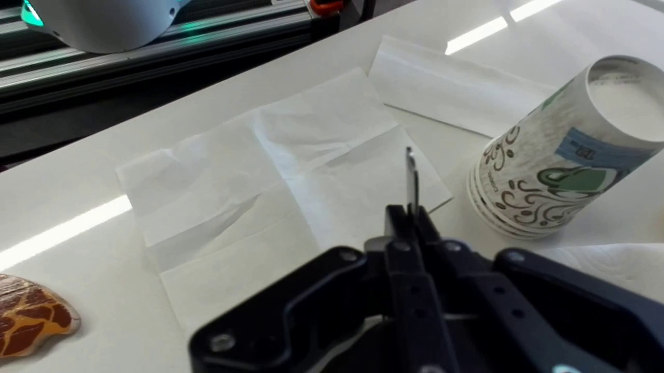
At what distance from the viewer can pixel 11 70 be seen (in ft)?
1.33

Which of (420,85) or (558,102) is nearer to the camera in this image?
(558,102)

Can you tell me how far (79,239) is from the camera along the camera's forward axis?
0.28 m

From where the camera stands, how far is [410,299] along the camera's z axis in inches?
3.67

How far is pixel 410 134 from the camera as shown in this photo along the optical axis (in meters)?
0.34

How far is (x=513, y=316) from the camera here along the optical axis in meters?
0.09

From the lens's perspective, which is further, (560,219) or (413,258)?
(560,219)

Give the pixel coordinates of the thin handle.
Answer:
(412, 178)

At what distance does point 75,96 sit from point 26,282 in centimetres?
25.9

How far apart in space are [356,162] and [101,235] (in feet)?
0.68

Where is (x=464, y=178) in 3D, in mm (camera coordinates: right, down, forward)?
(113, -8, 331)

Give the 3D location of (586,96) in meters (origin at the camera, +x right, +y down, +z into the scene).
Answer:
(0.138, -0.050, 0.208)

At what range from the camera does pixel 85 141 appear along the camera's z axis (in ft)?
1.04

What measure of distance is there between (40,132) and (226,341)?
0.46m

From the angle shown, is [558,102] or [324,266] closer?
[324,266]

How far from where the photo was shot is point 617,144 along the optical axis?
206 millimetres

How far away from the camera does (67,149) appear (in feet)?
1.02

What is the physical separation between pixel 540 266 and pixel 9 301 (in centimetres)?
31.6
